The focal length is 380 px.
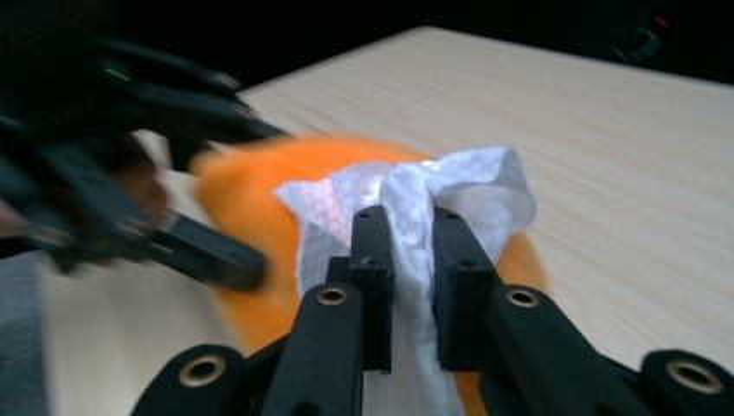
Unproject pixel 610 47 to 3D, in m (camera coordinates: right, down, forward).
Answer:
(0.938, -0.616, 1.437)

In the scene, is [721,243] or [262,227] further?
[721,243]

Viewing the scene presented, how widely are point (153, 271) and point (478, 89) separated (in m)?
0.38

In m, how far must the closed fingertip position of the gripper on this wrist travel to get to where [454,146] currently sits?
0.26

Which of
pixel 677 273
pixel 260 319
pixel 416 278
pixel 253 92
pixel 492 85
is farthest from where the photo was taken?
pixel 253 92

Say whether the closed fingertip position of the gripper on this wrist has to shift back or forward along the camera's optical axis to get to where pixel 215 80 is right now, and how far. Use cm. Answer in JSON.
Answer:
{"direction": "forward", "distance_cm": 6.5}

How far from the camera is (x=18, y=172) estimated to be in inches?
4.96

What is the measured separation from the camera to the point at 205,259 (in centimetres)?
11.2

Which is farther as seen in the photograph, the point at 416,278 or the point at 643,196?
the point at 643,196

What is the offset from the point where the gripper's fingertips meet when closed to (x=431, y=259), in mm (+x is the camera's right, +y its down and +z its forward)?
(6, 5, -27)

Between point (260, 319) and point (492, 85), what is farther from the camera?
point (492, 85)

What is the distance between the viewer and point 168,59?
17.4cm

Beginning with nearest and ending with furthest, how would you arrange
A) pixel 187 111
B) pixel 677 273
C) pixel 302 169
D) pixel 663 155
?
pixel 302 169 → pixel 187 111 → pixel 677 273 → pixel 663 155

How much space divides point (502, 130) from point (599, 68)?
0.19m

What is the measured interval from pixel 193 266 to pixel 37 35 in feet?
0.33

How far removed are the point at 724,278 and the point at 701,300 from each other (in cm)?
2.5

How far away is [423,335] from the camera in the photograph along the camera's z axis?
8.1cm

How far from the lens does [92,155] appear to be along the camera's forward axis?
6.09 inches

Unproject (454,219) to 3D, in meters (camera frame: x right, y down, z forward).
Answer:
(0.022, 0.003, 0.092)

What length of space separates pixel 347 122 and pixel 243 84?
1.082 ft

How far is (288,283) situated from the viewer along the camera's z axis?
10.6 cm

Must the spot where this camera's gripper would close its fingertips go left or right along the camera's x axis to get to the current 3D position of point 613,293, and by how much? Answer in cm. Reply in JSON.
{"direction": "right", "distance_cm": 13.2}

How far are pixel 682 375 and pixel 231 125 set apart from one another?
169 millimetres

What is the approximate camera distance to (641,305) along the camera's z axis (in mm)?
205

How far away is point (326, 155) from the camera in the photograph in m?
0.14

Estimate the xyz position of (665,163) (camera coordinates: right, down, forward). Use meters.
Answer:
(0.238, -0.035, 0.296)

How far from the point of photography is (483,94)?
1.404ft
